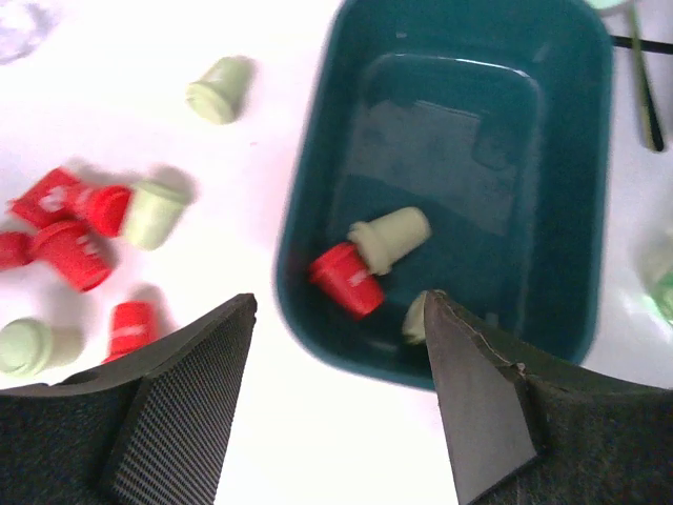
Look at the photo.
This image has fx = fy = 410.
**Need the closer of the surface at (x=587, y=22) and the surface at (x=83, y=17) to the camera.
[A] the surface at (x=83, y=17)
[B] the surface at (x=587, y=22)**
[B] the surface at (x=587, y=22)

**From the camera's point of view, how much farther is the surface at (x=426, y=163) than the surface at (x=568, y=406)?
[A] 234 mm
[B] 1827 mm
[C] 464 mm
[D] 920 mm**
[A] 234 mm

**need distance the surface at (x=361, y=49) to the surface at (x=83, y=17)
[A] 953 mm
[B] 481 mm
[C] 1891 mm
[D] 242 mm**
[D] 242 mm

**Range to the surface at (x=329, y=388)?
[A] 899 mm
[B] 263 mm
[C] 486 mm**
[B] 263 mm

**Tell me the distance from the camera to the surface at (x=294, y=121).
[A] 306 mm
[B] 140 mm
[C] 64 mm
[D] 667 mm**
[A] 306 mm

